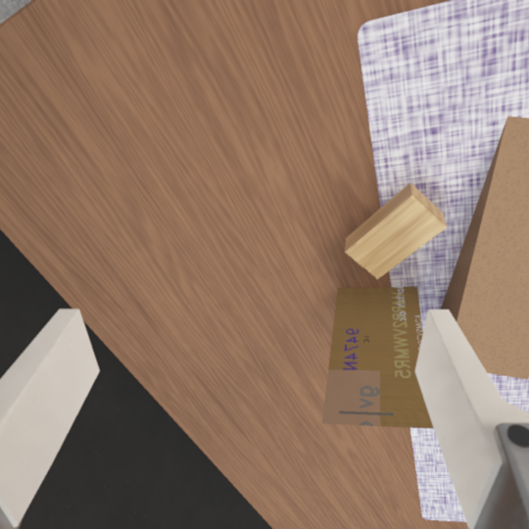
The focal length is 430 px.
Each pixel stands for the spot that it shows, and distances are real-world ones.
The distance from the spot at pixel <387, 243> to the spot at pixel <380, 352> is 0.078 m.
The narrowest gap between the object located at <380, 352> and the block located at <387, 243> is 0.025 m.
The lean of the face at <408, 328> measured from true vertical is 0 degrees.
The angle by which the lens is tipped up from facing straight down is 37 degrees.
